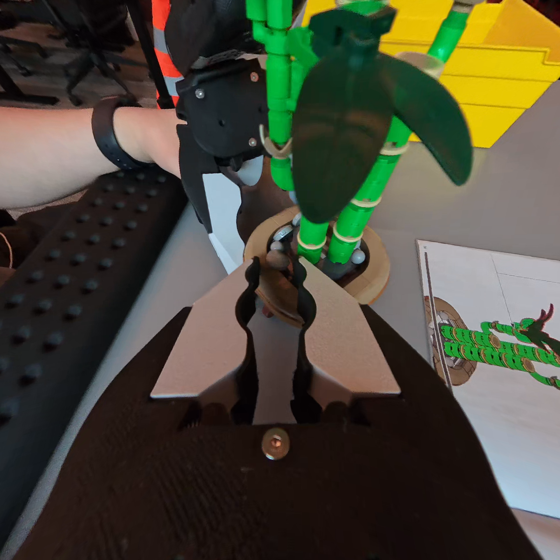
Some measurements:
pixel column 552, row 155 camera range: 312 millimetres.
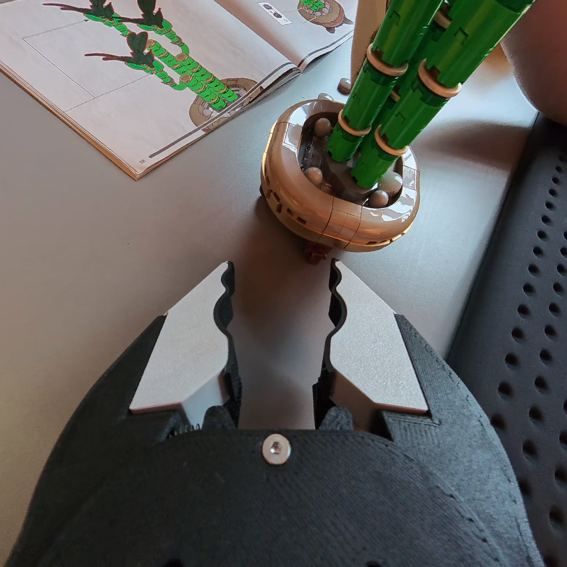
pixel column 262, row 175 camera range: 141 millimetres.
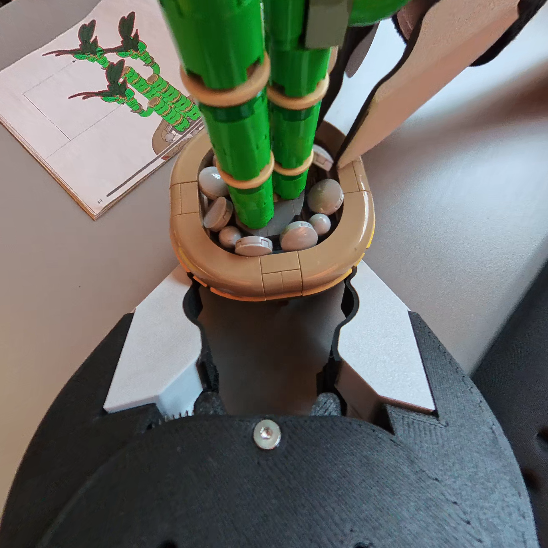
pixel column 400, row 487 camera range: 43 millimetres.
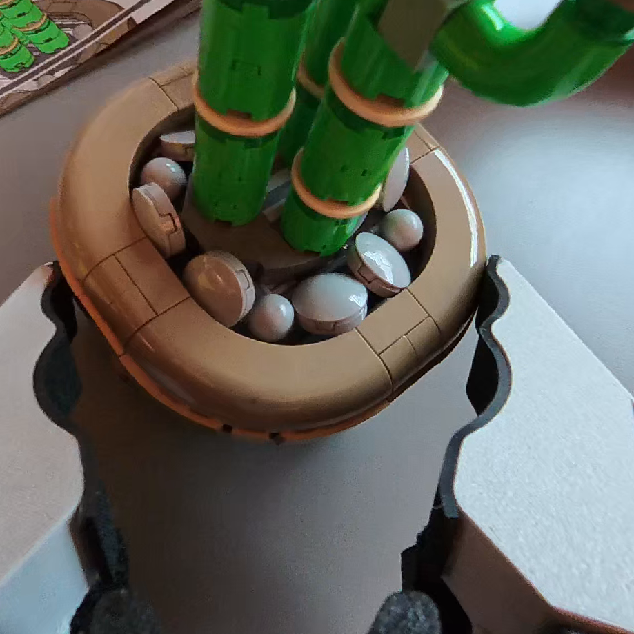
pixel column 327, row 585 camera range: 149 millimetres.
